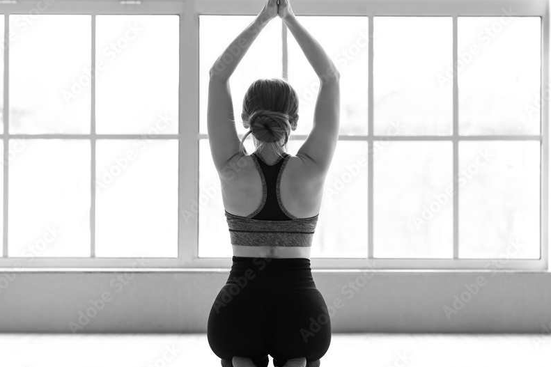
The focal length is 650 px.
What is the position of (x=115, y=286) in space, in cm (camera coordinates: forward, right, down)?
(345, -84, 55)

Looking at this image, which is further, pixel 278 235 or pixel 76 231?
pixel 76 231

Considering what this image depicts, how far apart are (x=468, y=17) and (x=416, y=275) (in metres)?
1.46

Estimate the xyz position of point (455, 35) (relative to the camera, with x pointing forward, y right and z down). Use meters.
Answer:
(3.59, 1.00, -0.82)

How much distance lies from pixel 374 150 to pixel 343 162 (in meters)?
0.18

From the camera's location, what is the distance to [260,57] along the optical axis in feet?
11.8

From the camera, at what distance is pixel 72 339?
3.23m

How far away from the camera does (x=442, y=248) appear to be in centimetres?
360

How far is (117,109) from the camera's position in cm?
361

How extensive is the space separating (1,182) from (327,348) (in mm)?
2231

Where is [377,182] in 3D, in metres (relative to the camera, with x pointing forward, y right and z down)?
(3.59, 0.56, 0.00)

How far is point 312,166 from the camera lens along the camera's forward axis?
226 cm

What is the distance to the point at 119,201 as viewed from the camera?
11.8 feet

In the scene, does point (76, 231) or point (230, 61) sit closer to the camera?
point (230, 61)

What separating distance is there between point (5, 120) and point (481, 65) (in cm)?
266

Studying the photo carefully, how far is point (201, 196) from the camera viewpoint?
360 centimetres

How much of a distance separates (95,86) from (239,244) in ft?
5.69

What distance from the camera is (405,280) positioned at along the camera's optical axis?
11.3ft

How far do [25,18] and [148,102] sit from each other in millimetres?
825

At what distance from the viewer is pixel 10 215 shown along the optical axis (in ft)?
11.8

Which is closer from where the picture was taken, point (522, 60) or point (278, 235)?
point (278, 235)
